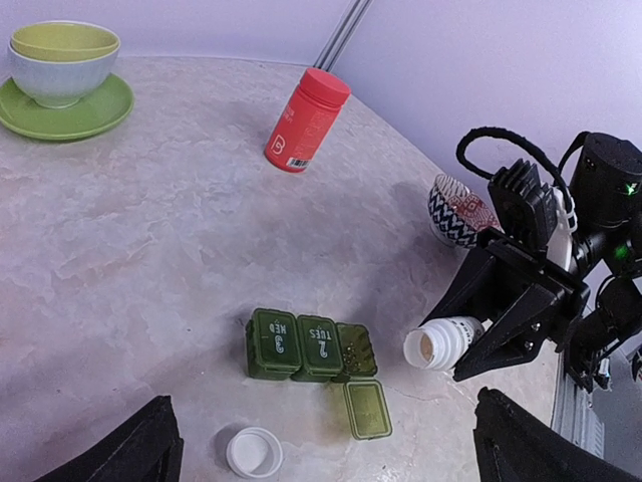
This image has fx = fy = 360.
### In comparison with the white round cap at pixel (255,452), is the patterned bowl at pixel (446,211) positioned left or right in the photo? Answer in JSON.
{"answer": "right"}

### The patterned bowl at pixel (446,211) doesn't move, so does the white round cap at pixel (255,452) have to travel farther from the camera or closer to the camera to get to it? Answer in JSON.
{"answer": "farther"}

### In the image, should the patterned bowl at pixel (446,211) move up or down to reach the white round cap at pixel (255,452)? Answer in JSON.
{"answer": "down"}

